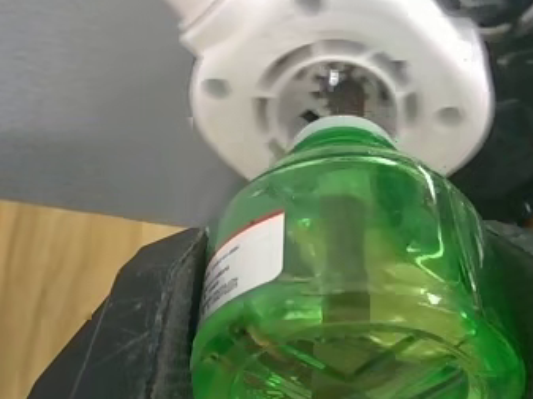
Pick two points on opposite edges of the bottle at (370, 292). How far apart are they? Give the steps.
Physical size: about 3.8 cm
Opposite edges: (194, 345), (485, 259)
Size in the image = sqrt((485 - 194)^2 + (345 - 259)^2) = 303 px
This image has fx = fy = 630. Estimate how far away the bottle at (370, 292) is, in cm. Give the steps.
Depth = focal length * physical size / size in the image = 630 * 3.8 / 303 = 7.9 cm
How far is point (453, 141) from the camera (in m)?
0.139
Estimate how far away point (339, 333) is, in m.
0.068
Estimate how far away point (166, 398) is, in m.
0.066
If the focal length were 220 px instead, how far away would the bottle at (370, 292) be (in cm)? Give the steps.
Depth = focal length * physical size / size in the image = 220 * 3.8 / 303 = 2.8 cm
